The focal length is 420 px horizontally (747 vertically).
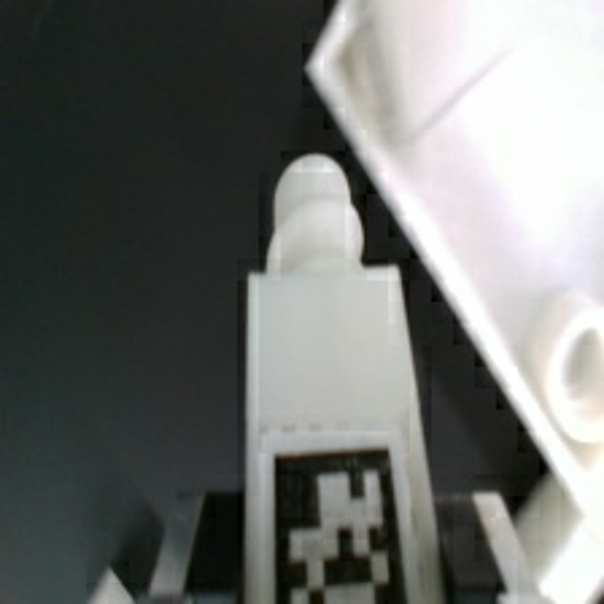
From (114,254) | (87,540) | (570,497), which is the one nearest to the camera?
(570,497)

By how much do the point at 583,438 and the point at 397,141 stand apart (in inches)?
4.21

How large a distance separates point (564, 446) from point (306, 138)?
137 mm

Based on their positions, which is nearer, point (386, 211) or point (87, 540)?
point (386, 211)

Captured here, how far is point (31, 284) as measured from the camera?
0.223 metres

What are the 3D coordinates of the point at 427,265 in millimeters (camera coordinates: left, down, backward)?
(-58, -9, -205)

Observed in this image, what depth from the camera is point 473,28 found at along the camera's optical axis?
0.190 meters

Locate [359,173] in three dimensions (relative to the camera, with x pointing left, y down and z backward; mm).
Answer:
(-26, -33, -203)

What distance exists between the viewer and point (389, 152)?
199 mm

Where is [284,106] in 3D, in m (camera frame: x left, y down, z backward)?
(0.010, -0.051, -0.202)

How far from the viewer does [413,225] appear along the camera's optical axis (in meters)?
0.176

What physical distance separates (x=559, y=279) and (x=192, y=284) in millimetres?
176

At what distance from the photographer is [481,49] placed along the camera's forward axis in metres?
0.191

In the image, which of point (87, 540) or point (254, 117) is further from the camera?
point (87, 540)

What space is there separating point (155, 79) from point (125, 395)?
9.4 cm

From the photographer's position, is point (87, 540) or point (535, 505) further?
point (87, 540)

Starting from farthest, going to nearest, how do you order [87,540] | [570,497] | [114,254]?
[87,540] → [114,254] → [570,497]

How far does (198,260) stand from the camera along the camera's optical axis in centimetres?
21.4

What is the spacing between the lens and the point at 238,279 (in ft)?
0.702

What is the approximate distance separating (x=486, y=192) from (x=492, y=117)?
0.019 metres

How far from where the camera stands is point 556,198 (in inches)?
7.70

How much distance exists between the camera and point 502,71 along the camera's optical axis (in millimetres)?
191

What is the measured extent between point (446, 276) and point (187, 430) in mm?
139
